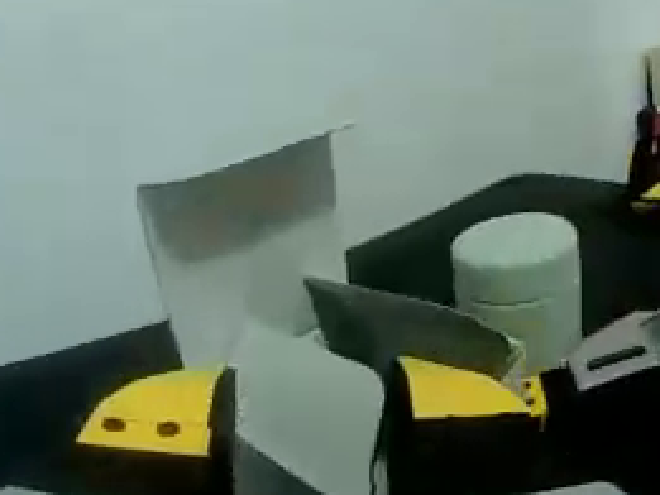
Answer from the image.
Q: Point (618, 77) — depth, in mm? Number only.
A: 1035
Q: Depth estimate for point (84, 56), please. [mm] Number only.
A: 476
Q: Tell me if point (572, 359) is beyond 100 mm from the camera. Yes or no?
A: Yes
Q: Given point (600, 54) and point (317, 71), return the one farther from the camera.
A: point (600, 54)
Q: In this picture, how far from the camera is point (600, 127), in mm? Number only.
A: 1022
Q: What depth would a depth sensor at the camera report for point (635, 94), in mm? Number only.
A: 1100
Q: How far do you reckon point (600, 127) is from point (572, 359), in mm? Number only.
A: 982
